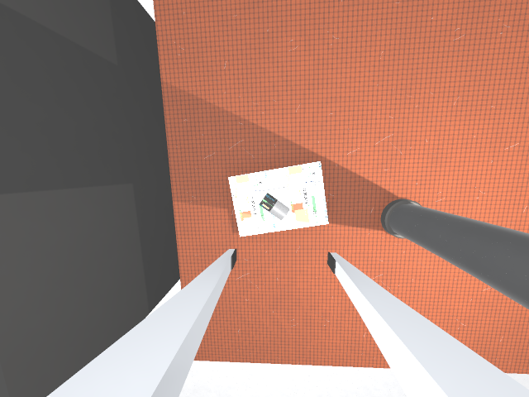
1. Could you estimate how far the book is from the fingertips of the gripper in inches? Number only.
10.3
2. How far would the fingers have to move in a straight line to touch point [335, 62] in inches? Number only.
17.1
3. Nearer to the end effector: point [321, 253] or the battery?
battery
